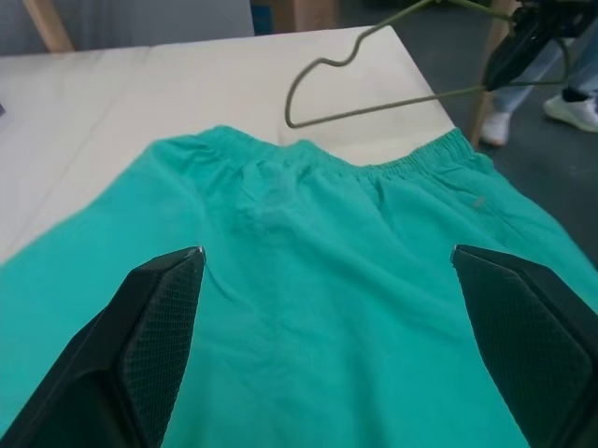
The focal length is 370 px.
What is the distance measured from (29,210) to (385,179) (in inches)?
11.87

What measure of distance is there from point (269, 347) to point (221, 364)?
0.025 meters

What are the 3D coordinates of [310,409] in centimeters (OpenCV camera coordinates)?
(0.5, 8.5, 17.1)

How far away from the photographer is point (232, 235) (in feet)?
0.810

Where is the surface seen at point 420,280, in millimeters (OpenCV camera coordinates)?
(72, 32, 218)

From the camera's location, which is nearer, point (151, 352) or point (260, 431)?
point (151, 352)

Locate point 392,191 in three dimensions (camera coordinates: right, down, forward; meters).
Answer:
(0.069, -0.026, 0.271)

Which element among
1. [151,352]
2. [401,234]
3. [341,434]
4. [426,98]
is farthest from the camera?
[426,98]

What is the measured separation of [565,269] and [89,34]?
33.07 inches

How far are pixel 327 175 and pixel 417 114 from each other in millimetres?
160

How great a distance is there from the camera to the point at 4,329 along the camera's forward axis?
0.201 meters

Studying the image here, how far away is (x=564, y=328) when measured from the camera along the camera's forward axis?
0.063 m

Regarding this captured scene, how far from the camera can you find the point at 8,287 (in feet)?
0.722

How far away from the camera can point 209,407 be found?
0.173 metres

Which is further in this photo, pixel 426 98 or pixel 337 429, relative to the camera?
pixel 426 98

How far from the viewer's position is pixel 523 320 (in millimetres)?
74

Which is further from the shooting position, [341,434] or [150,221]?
[150,221]

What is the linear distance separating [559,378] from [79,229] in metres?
0.274

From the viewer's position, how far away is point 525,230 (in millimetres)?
243

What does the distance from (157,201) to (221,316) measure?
10.4 centimetres

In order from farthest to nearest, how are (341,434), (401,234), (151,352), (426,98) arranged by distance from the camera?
(426,98) > (401,234) > (341,434) > (151,352)

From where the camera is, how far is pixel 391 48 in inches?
19.80

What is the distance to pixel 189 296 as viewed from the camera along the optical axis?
3.67 inches
